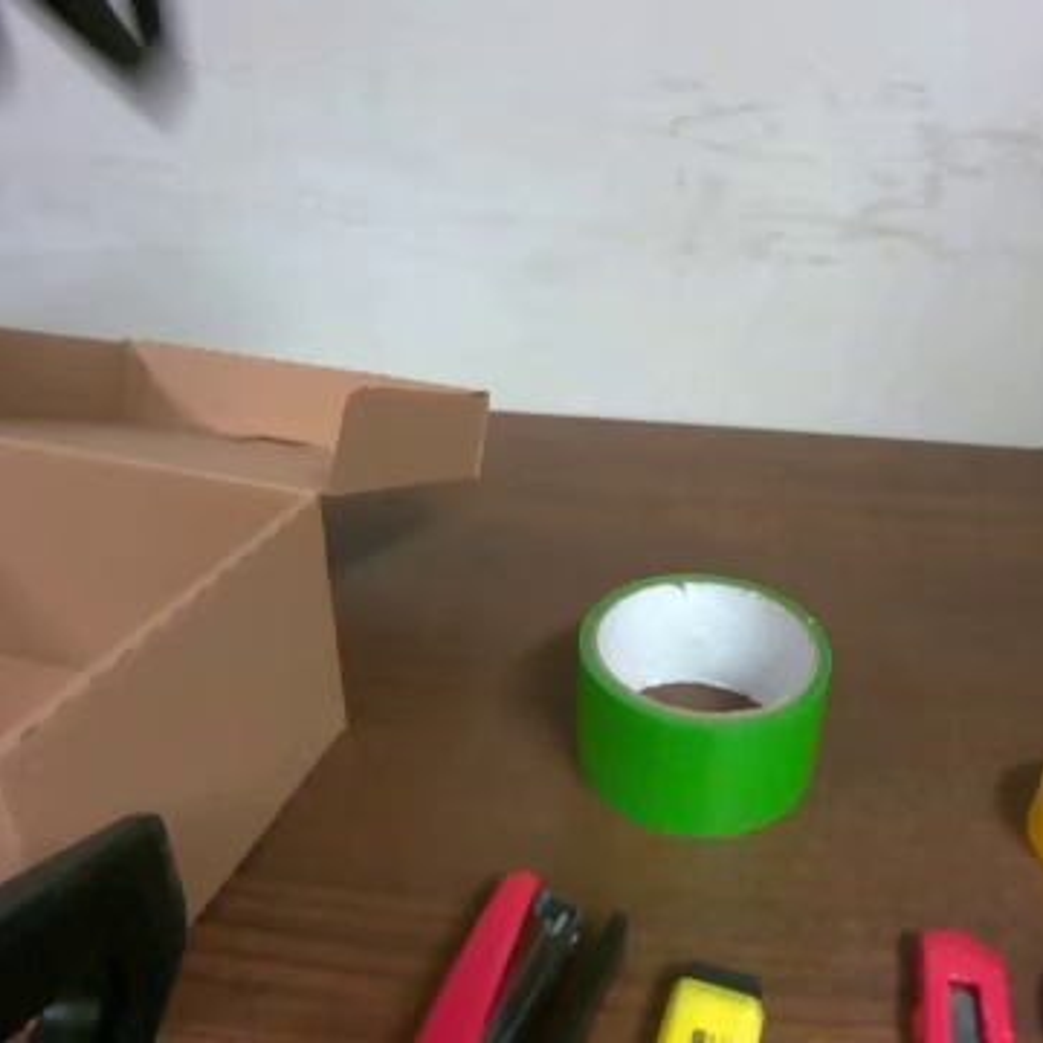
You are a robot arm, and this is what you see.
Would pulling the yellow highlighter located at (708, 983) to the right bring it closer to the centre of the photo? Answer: no
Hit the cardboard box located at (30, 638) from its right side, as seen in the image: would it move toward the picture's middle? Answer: no
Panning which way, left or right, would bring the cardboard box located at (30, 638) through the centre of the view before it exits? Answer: left
